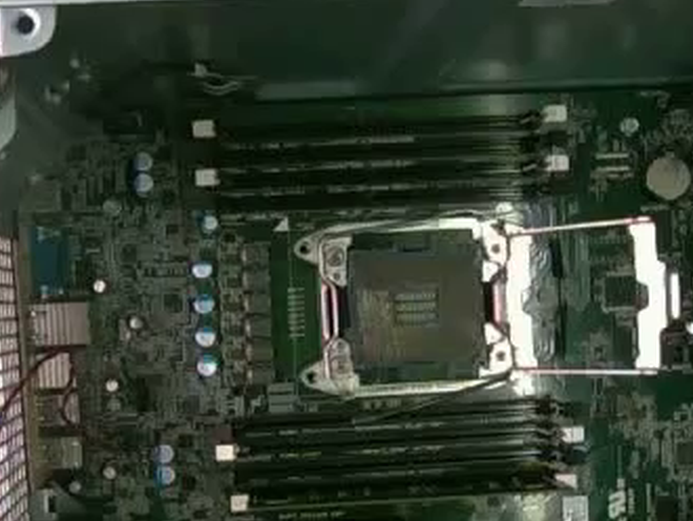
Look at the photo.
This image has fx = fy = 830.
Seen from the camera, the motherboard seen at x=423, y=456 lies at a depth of thirty-six centimetres.
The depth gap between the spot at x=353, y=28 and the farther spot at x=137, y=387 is eight centimetres.
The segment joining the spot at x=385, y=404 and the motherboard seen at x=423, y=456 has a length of three centimetres.
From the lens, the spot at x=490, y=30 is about twenty-nine centimetres away.
